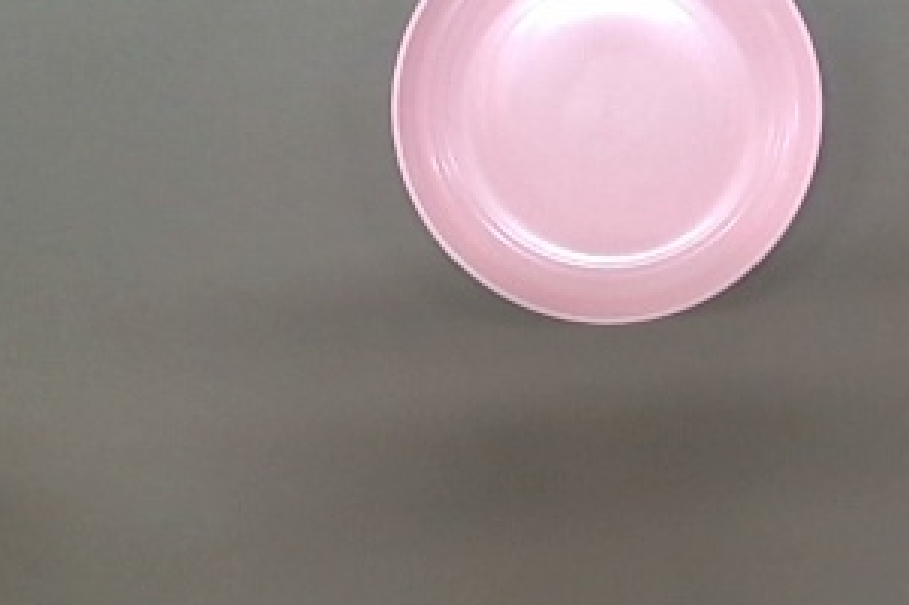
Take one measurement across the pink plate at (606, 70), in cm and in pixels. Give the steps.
Real size ~ 19.6 cm
Opposite edges: (395, 108), (820, 108)
Size in the image = 820 - 395 = 425 px
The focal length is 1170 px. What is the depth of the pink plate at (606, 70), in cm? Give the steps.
Depth = focal length * real size / size in the image = 1170 * 19.6 / 425 = 54.0 cm
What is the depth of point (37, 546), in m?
0.601
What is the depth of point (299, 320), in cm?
58.0
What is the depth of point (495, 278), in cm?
55.2
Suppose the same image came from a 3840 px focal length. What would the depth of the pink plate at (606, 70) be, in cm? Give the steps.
Depth = focal length * real size / size in the image = 3840 * 19.6 / 425 = 177.1 cm
